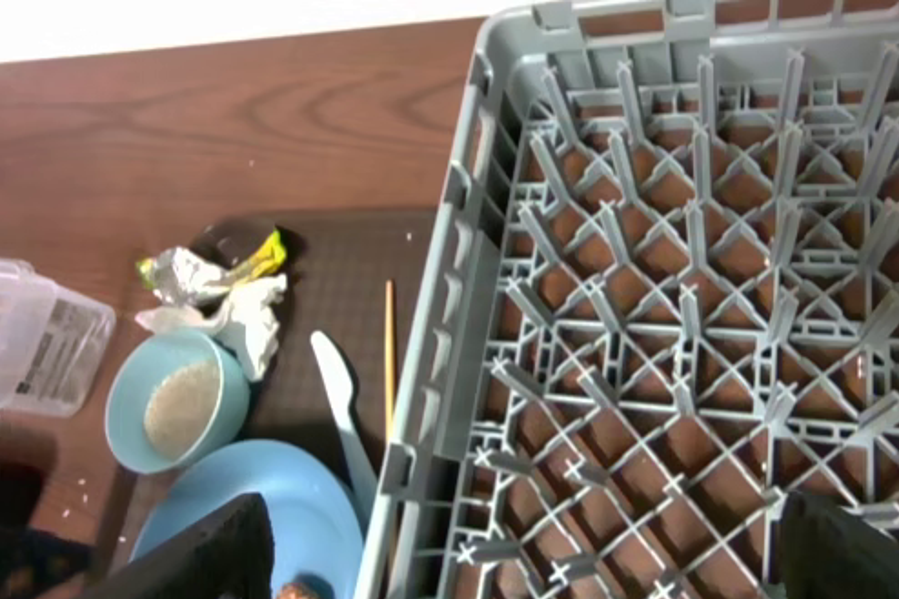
[request] How wide is the light blue cup at <177, 348>, so I know how far to open the claw? Use centimeters.
[reply] Looks like 12.5 centimeters.
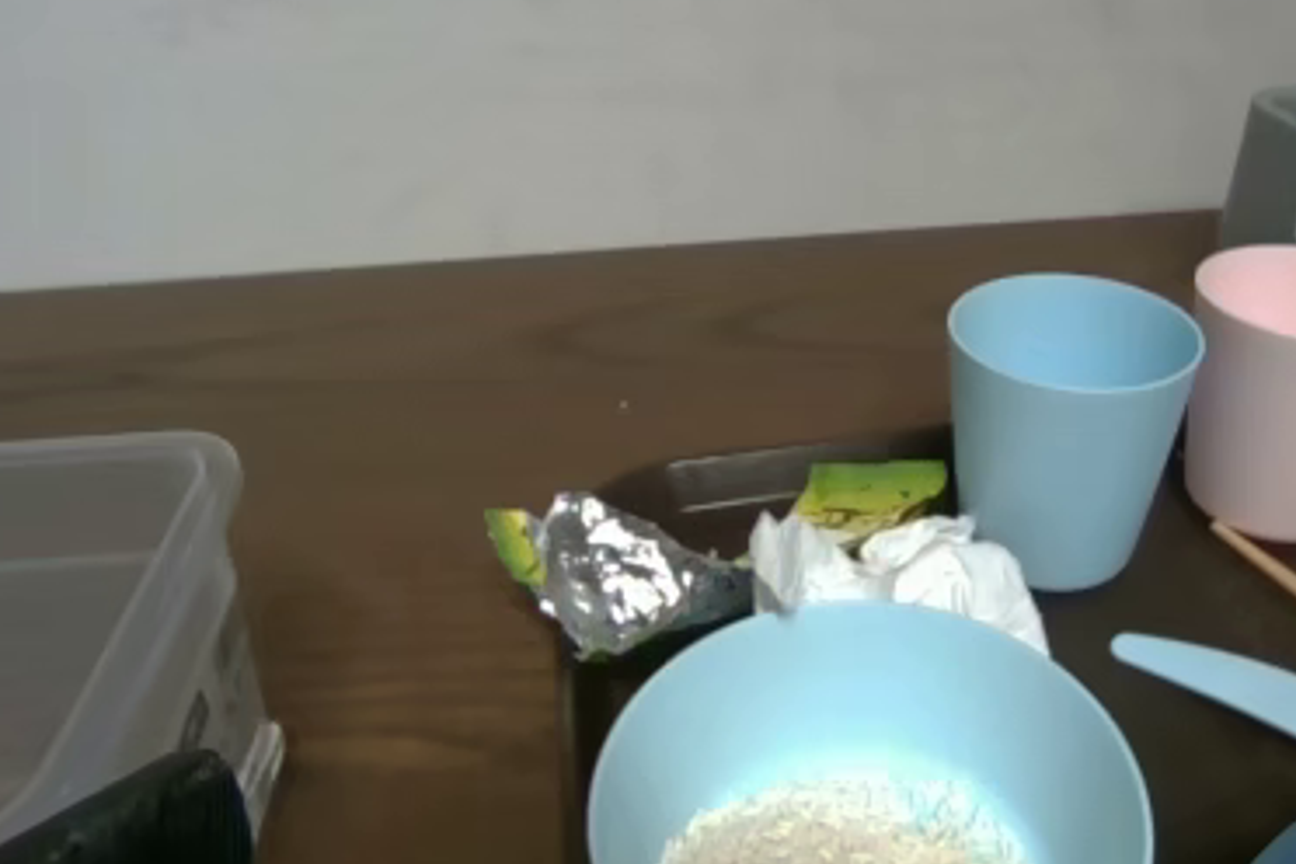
[request] How wide is the blue cup at <1074, 350>, so I know how far to open the claw? Use centimeters.
[reply] Looks like 6.3 centimeters.
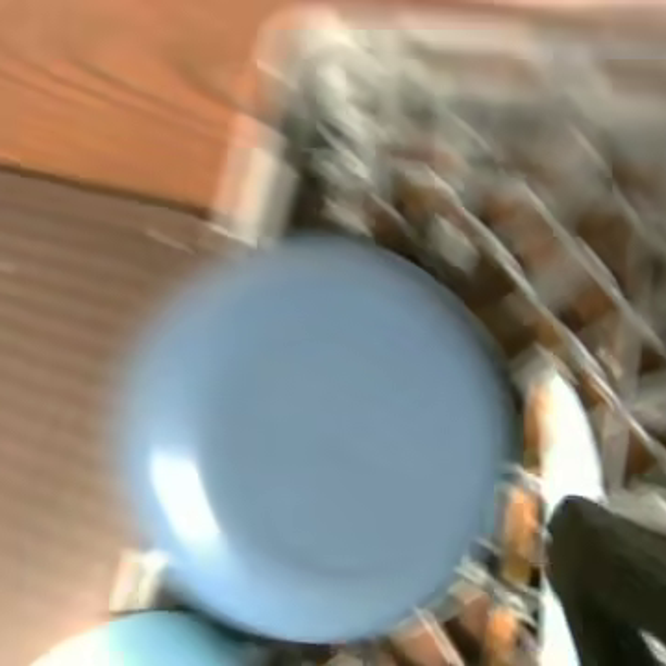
[request] How wide is the blue plate at <320, 424>, so I know how far to open the claw? Use centimeters.
[reply] Looks like 17.8 centimeters.
